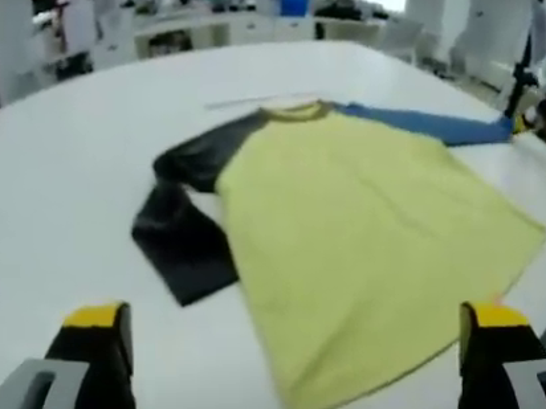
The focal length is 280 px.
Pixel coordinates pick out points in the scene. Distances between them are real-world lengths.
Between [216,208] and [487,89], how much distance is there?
479.4 centimetres

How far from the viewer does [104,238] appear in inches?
10.20

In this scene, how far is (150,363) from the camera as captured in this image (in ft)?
0.56

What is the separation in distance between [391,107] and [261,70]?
359 mm

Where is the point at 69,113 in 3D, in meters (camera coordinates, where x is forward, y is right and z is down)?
(0.539, -0.513, -0.215)

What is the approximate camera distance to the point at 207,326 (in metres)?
0.20

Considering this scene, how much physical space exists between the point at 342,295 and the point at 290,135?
25.5 centimetres

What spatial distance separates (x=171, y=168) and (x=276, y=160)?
131 mm

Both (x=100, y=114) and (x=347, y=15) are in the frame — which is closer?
(x=100, y=114)

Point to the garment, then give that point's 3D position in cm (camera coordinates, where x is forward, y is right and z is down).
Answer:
(369, 234), at (26.3, 9.3, 3.0)

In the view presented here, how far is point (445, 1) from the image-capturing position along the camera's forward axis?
264.2cm

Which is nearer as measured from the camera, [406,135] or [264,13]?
[406,135]

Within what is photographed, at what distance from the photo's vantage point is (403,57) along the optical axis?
2.19 metres

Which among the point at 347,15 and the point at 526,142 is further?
the point at 347,15

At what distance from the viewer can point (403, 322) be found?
0.631ft

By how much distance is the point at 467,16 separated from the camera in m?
2.80

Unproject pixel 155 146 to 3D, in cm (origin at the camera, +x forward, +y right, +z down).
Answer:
(39.5, -17.9, -8.6)

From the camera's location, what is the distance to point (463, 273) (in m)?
0.22
